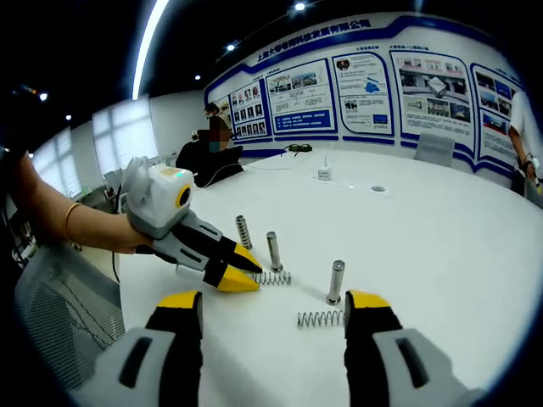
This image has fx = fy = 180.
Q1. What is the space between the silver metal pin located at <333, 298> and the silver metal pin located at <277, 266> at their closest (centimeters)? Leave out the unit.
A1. 8

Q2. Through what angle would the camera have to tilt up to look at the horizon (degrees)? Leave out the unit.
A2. 24

